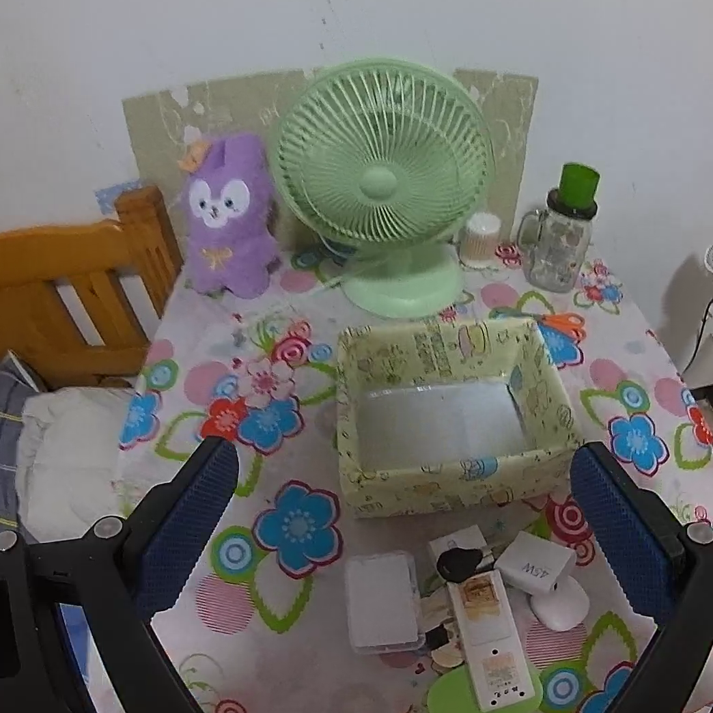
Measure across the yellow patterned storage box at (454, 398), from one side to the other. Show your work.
Physical size ≈ 17.4 cm
Edge pixels: (448, 322), (464, 507)
Size in the image = √((464 − 448)² + (507 − 322)²) = 186 px
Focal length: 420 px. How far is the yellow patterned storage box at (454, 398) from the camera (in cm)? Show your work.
Distance from the camera = focal length × physical size / size in the image = 420 × 17.4 / 186 = 39.3 cm
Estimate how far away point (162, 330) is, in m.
0.517
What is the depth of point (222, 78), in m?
0.454
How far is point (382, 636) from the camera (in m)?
0.249
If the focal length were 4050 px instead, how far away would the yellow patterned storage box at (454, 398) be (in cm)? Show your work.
Distance from the camera = focal length × physical size / size in the image = 4050 × 17.4 / 186 = 378.9 cm
